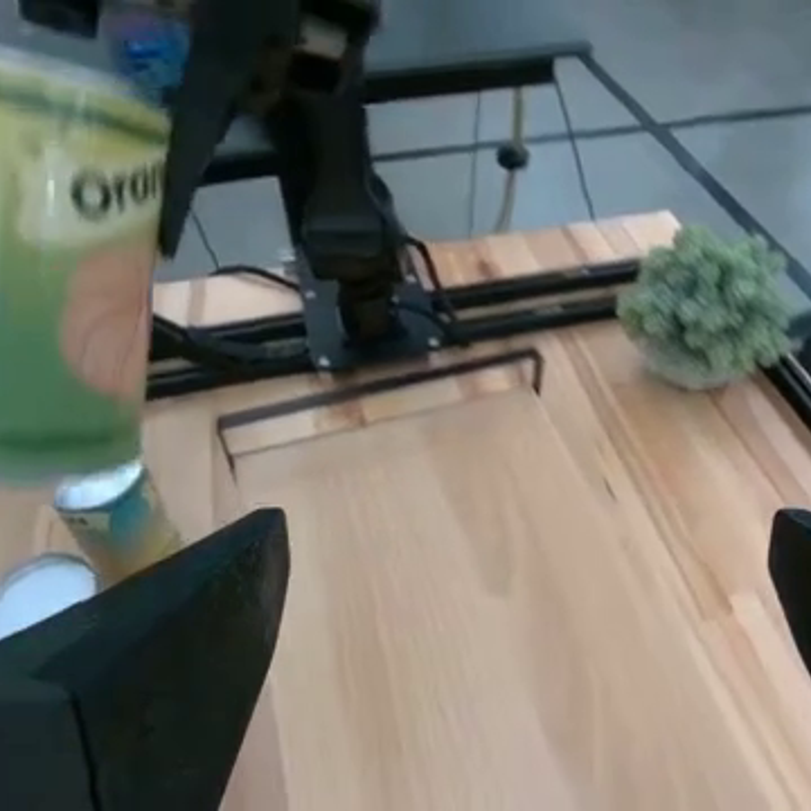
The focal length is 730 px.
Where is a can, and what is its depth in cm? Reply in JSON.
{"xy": [19, 138], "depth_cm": 16.2}
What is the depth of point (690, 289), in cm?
61.4
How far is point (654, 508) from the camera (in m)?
0.60
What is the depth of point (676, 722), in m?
0.33
